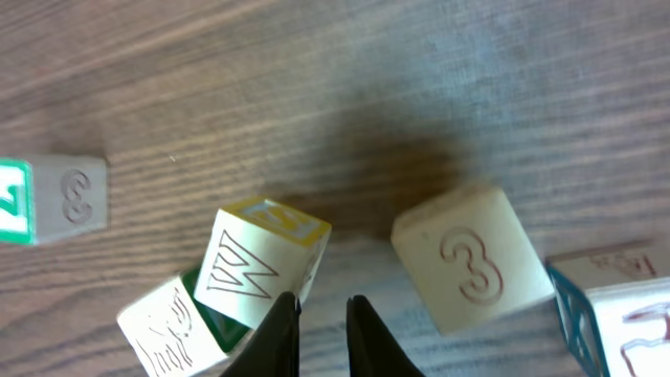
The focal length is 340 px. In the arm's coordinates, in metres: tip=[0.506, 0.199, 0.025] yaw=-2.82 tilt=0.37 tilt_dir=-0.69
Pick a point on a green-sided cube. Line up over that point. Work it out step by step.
Green-sided cube: at (166, 325)
Spot straight below the gripper: (348, 273)
Error right in the picture ≈ -0.056 m
Error up in the picture ≈ -0.012 m
Picture right, in the arm's axes = (cos(yaw), sin(yaw)) = (cos(-2.82), sin(-2.82)) = (-0.949, -0.316)
Picture up, in the arm's axes = (-sin(yaw), cos(yaw)) = (0.316, -0.949)
Move = error right × picture right + error up × picture up = -0.056 × (-0.949, -0.316) + (-0.012) × (0.316, -0.949) = (0.049, 0.029) m
Goal = tip + move = (0.506, 0.199) + (0.049, 0.029) = (0.555, 0.228) m
Length of the move = √(0.049² + 0.029²) = 0.057 m
Lined up to begin with (within 0.02 m)? 0.057 ≥ 0.02, so no
